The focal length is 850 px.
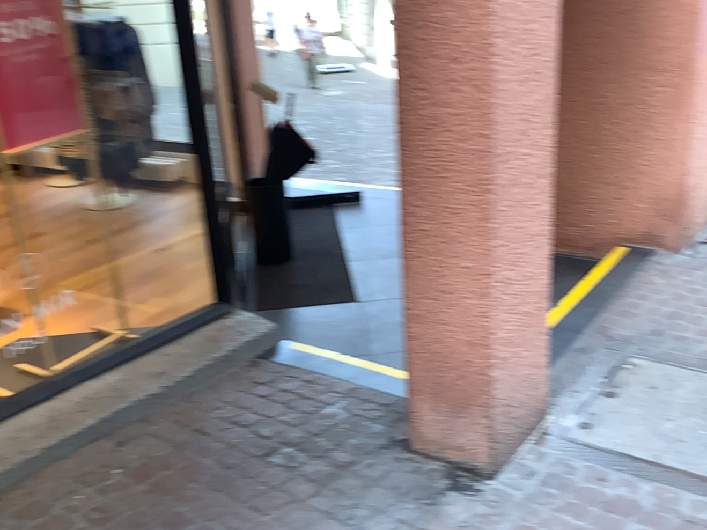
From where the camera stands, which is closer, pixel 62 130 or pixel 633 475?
pixel 633 475

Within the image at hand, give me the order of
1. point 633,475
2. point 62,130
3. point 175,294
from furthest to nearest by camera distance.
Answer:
1. point 175,294
2. point 62,130
3. point 633,475

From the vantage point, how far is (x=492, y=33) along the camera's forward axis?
217 cm

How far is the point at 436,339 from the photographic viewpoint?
2627 millimetres

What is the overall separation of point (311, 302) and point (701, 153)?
2.24 meters

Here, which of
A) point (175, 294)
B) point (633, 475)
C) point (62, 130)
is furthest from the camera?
point (175, 294)

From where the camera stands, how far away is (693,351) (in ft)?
11.6

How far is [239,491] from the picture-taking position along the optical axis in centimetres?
259

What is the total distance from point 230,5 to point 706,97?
102 inches

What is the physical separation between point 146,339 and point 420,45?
5.81ft

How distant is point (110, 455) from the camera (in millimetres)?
2765

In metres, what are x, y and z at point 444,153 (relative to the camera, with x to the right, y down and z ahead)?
(0.26, -0.31, 2.40)

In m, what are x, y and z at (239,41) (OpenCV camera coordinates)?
(-0.45, -0.88, 3.35)

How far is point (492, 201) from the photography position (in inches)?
91.8

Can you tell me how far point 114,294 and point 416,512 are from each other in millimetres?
2896

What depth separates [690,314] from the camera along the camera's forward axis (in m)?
3.88

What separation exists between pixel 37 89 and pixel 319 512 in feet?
5.77

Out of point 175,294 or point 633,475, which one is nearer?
point 633,475

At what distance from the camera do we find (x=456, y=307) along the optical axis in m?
2.53

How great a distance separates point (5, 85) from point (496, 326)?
185 cm

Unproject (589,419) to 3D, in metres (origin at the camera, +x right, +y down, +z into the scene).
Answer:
(0.84, 0.55, 3.03)

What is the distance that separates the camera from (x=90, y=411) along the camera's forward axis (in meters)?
2.88
